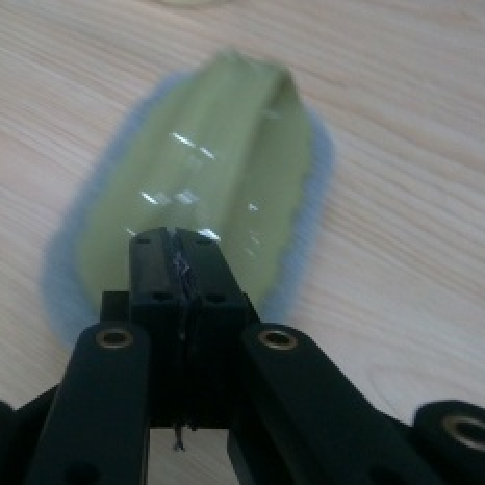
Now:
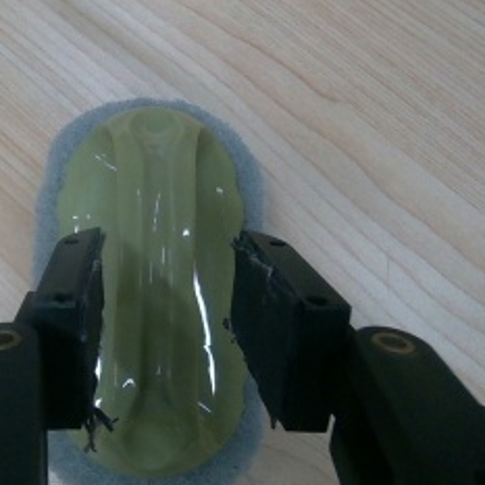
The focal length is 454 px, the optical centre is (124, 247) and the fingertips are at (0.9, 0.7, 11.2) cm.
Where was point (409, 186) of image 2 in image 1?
[432, 137]
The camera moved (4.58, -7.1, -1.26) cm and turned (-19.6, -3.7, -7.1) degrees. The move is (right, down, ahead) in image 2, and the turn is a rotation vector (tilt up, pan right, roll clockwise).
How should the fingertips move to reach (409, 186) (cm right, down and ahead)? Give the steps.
In image 1: (432, 137)
Lens distortion: small
With the camera's turn undone = (432, 137) rotated by (19.6, 3.7, 7.1) degrees = (552, -9)
Shift in y = -9 - 186 = -195 px
Pixels from centre = -9 - 247 = -256 px
Depth = (focal length × move down - pixels from centre × move ahead) / shift = (454 × (-7.1) - (-256) × (-1.26)) / (-195) = (-3223.4 - 322.56) / (-195) = -3545.96 / (-195) = 18.2 cm
Right of the camera = (x - centre x) × depth / focal length = (409 - 124) × 18.2 / 454 = 11.4 cm
Down from the camera = (y - centre y) × depth / focal length = (186 - 247) × 18.2 / 454 = -2.4 cm
From the fingertips = (right, down, depth) - fingertips = (11.4, -2.4, 18.2) - (0.9, 0.7, 11.2) = (10.5, -3.1, 7.0) cm
Between the fingers? no
